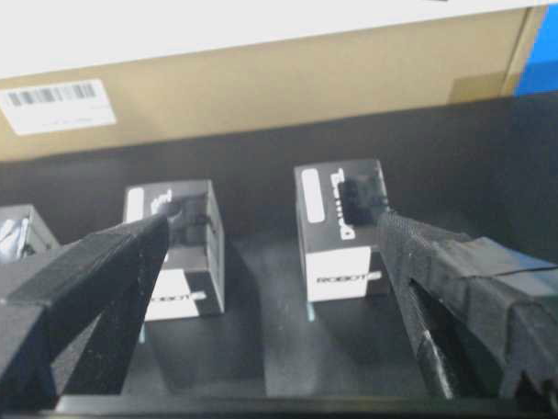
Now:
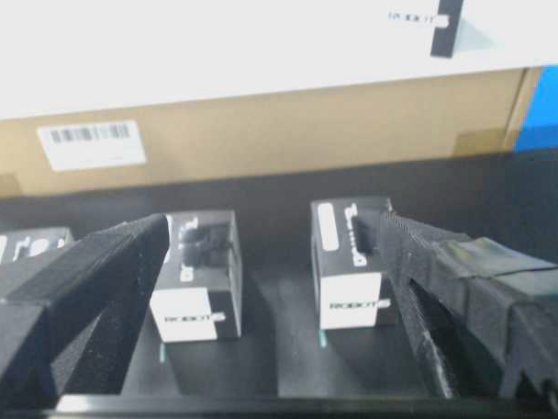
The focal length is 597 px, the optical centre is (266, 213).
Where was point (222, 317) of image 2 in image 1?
[203, 296]
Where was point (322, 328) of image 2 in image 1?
[310, 301]
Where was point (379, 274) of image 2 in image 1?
[368, 248]
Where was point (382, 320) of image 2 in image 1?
[372, 290]
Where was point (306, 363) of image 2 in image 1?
[293, 339]
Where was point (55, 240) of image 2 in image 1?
[19, 219]
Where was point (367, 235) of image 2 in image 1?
[355, 204]
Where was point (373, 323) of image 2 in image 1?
[363, 294]
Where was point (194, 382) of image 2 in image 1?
[176, 363]
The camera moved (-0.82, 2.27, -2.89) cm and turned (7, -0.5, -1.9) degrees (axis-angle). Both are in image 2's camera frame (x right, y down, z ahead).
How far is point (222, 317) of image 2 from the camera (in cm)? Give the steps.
Match in image 1: (203, 296)
Lens distortion: small
Without the rotation = (203, 296) rotated by (-7, 0.5, 1.9) degrees = (203, 370)
Shift in y = 370 - 317 = 53 px
Pixels from centre = 370 - 213 = 157 px
Depth = (focal length · move down - pixels from centre · move ahead) / shift = (597 · 2.27 - 157 · (-2.89)) / 53 = (1355.19 - (-453.73)) / 53 = 1808.92 / 53 = 34.1 cm
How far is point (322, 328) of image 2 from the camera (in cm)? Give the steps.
Match in image 1: (310, 301)
Lens distortion: small
Without the rotation = (310, 301) rotated by (-7, 0.5, 1.9) degrees = (312, 379)
Shift in y = 379 - 328 = 51 px
Pixels from centre = 379 - 213 = 166 px
Depth = (focal length · move down - pixels from centre · move ahead) / shift = (597 · 2.27 - 166 · (-2.89)) / 51 = (1355.19 - (-479.74)) / 51 = 1834.93 / 51 = 36.0 cm
